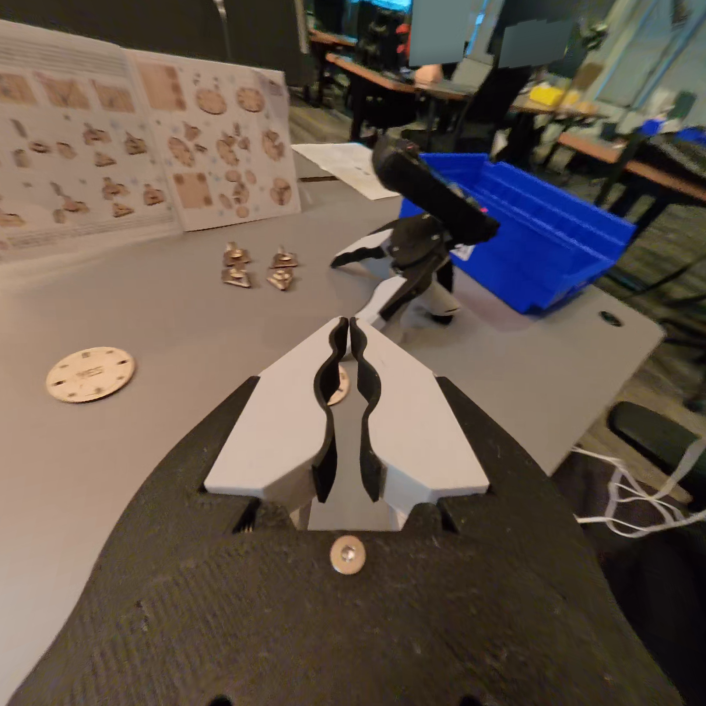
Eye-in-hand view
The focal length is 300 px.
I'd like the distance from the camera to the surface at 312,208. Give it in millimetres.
498 mm

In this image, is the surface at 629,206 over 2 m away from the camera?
no

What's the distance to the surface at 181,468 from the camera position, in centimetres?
6.8 cm

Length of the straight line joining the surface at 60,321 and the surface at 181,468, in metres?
0.295 m

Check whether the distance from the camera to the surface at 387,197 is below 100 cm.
yes

